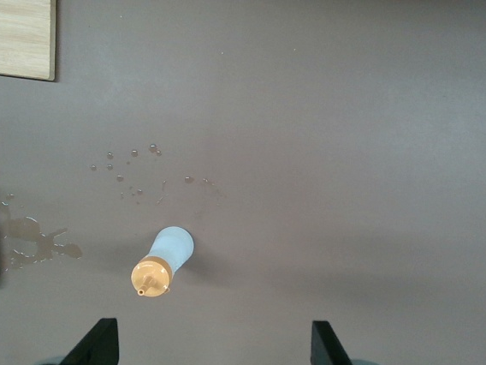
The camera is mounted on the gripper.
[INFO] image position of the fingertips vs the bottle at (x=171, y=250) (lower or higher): lower
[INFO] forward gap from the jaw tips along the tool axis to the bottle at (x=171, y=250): 34.4 cm
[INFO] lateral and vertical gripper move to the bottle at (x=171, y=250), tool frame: 9.0 cm left; 4.7 cm down
